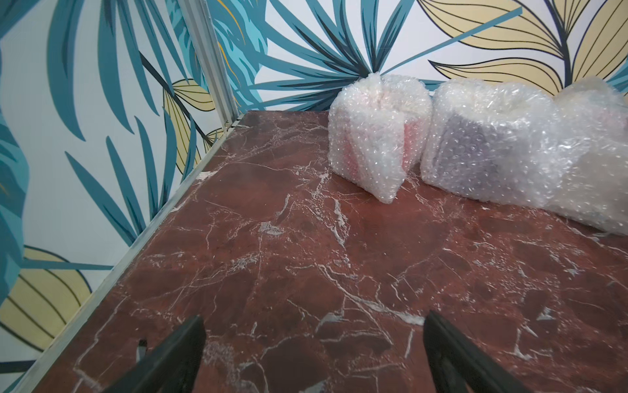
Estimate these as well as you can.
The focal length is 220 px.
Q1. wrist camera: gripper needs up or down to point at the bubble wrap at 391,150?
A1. up

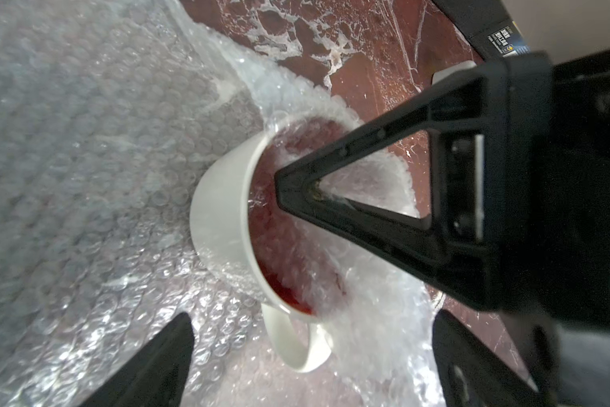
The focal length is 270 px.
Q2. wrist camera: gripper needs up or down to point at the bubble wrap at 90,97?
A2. up

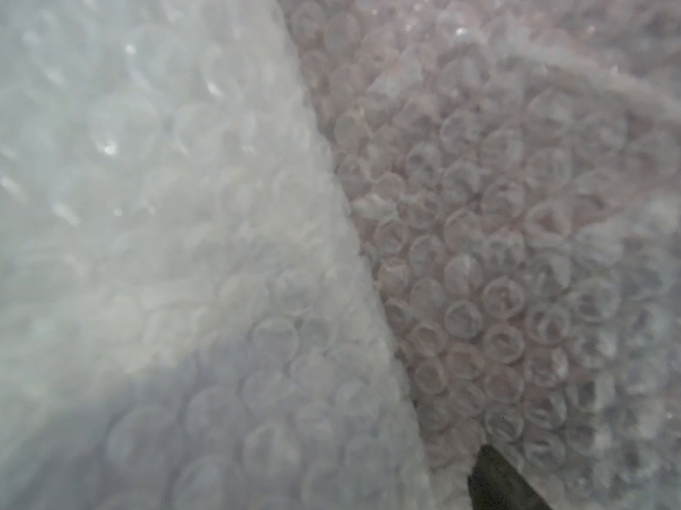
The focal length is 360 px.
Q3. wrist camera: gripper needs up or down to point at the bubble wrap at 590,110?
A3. up

